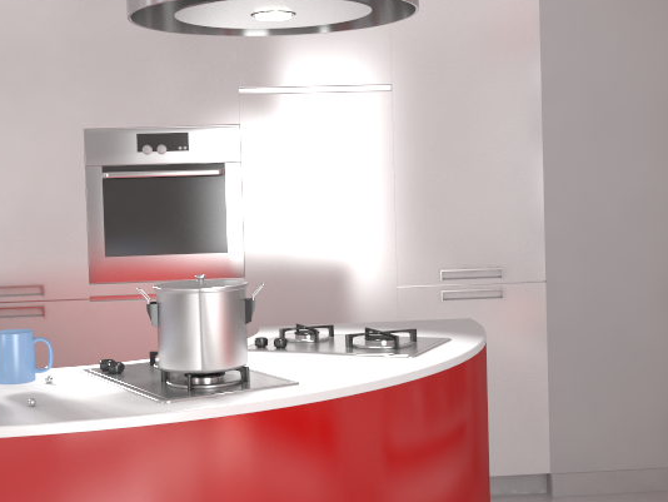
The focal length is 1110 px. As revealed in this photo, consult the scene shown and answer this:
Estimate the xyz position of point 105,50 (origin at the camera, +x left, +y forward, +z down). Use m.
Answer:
(0.87, 4.20, -0.77)

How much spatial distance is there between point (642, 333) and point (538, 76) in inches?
43.8

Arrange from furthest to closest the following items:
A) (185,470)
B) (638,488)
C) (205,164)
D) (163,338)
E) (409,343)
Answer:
(638,488) → (205,164) → (409,343) → (163,338) → (185,470)

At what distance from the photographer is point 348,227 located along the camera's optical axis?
14.3 feet

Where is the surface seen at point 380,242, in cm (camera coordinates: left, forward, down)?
(-18, 438, -4)

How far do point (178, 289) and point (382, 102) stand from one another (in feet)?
7.77

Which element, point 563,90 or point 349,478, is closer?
point 349,478

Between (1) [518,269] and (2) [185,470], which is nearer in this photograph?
(2) [185,470]

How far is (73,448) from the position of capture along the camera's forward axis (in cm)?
191

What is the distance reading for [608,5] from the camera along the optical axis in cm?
444

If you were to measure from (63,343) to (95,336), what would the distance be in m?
0.13

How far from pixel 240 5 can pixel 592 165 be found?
2478 mm

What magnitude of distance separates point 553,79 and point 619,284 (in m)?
0.86

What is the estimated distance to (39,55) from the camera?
4167 mm

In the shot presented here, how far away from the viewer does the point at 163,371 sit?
7.36 ft

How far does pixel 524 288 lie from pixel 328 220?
32.8 inches

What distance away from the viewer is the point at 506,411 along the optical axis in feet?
14.7

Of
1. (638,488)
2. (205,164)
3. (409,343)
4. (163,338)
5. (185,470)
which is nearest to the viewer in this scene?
(185,470)

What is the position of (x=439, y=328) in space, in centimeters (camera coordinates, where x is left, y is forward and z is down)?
(-28, 299, 21)

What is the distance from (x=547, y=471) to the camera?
451cm

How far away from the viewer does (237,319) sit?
2168mm

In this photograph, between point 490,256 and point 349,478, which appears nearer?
point 349,478

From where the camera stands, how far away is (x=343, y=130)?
433cm
